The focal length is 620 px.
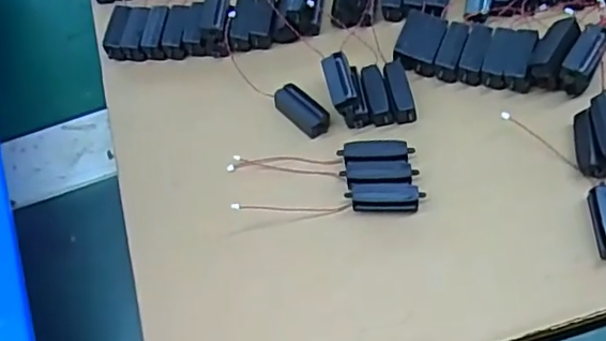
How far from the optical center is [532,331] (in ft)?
0.758

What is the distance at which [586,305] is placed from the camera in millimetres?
234

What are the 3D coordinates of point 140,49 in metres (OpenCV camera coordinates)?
(-0.081, -0.060, 0.308)

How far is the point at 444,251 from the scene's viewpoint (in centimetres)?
24.6

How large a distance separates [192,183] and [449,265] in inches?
4.61

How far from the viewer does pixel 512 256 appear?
24.4cm

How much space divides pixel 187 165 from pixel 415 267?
112 mm

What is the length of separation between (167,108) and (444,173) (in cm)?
13.4

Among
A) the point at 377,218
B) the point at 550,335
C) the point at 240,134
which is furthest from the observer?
the point at 240,134

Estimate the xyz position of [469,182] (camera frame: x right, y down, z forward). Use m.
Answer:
(0.070, 0.005, 0.259)

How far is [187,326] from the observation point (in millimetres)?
245

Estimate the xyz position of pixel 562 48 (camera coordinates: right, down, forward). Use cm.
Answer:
(11.1, -5.2, 26.3)

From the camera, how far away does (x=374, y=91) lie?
277 millimetres

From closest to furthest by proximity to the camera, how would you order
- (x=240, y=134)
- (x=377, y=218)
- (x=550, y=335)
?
(x=550, y=335) < (x=377, y=218) < (x=240, y=134)

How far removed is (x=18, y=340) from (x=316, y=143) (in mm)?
143

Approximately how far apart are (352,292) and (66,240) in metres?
0.136

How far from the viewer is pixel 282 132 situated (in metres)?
0.283

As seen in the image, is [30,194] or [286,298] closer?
[286,298]

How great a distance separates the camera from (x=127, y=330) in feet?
0.860

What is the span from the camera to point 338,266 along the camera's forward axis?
9.81 inches

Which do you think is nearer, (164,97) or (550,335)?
(550,335)

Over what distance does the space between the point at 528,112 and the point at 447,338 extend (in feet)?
0.354
